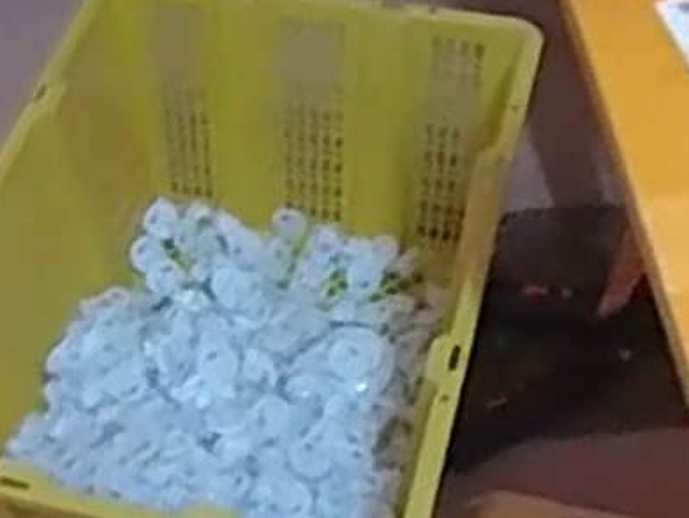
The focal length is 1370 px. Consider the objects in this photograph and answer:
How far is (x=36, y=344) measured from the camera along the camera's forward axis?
1027mm

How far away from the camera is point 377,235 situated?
1201 mm

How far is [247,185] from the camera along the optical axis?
3.974 feet

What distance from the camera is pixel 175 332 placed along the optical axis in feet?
3.52

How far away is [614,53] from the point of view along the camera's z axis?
25.41 inches

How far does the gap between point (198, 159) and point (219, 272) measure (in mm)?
108

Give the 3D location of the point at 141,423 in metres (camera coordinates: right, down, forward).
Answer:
(-0.149, 0.121, 0.997)

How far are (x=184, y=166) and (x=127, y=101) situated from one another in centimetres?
12.0

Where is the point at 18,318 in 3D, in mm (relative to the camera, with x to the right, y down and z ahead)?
(-240, 43, 993)

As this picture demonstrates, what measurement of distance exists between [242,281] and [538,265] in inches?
9.77

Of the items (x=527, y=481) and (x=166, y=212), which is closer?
(x=527, y=481)

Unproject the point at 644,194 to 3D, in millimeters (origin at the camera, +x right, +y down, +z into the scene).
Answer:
(126, -27, 592)

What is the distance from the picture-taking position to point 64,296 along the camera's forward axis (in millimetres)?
1062

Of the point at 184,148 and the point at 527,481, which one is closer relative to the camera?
the point at 527,481

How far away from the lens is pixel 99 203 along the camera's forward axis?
1096mm

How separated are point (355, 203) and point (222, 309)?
0.546 feet

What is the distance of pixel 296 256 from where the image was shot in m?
1.21

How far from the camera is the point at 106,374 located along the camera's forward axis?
1028mm

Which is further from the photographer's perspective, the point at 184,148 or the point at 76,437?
the point at 184,148

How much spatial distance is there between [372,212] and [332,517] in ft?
1.06

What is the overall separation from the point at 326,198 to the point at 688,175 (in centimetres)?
62.6
